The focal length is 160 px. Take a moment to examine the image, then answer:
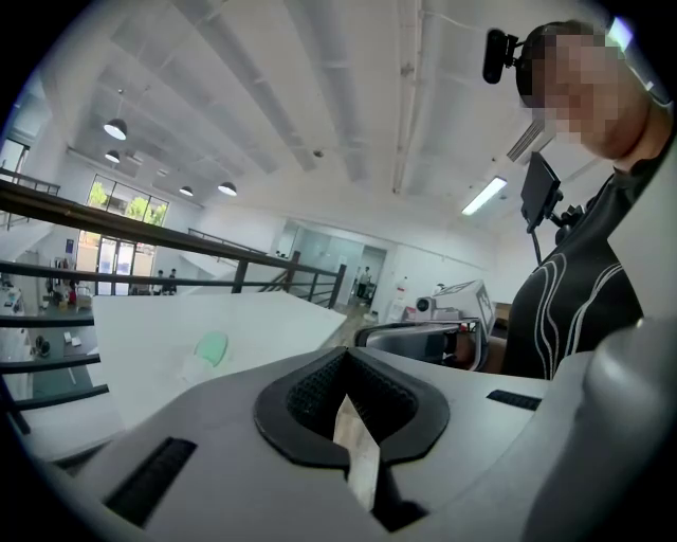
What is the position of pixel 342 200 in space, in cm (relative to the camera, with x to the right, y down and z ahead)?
(2.5, -203.5, 443.2)

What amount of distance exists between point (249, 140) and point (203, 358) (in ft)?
17.754

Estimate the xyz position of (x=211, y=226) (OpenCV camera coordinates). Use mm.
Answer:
(-5611, -1921, 5657)

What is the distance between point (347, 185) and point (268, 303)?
4.444 metres

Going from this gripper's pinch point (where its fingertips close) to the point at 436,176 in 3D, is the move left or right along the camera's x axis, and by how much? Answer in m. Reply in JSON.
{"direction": "right", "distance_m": 2.109}

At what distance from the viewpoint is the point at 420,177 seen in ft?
10.535

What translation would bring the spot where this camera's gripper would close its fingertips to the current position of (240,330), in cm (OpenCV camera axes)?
(-39.7, 18.0, 42.9)

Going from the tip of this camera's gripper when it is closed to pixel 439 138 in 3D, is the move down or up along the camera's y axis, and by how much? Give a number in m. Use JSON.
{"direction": "up", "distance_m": 2.329}

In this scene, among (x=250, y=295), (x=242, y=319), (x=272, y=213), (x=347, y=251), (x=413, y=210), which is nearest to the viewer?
(x=242, y=319)

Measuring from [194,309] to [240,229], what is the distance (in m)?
5.939

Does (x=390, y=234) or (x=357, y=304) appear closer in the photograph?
(x=390, y=234)

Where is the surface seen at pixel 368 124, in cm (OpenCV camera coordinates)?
(51.5, -276.8, 238.4)

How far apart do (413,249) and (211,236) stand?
7.370 metres

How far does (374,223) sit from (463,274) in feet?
8.994

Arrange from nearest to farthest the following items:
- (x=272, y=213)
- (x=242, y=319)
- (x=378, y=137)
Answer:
(x=242, y=319) < (x=378, y=137) < (x=272, y=213)

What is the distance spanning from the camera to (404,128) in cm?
204.7

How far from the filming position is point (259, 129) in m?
3.008

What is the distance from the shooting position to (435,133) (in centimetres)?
197.6

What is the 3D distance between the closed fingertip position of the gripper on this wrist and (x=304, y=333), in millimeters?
671

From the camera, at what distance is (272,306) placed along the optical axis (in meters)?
0.947

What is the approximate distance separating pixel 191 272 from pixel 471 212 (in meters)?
10.156

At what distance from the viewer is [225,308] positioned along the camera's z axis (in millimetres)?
670

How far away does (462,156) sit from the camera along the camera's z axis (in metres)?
2.132

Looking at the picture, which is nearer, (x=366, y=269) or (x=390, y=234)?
(x=390, y=234)

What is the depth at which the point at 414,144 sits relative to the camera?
7.394 ft

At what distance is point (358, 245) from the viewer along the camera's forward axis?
642.6 centimetres
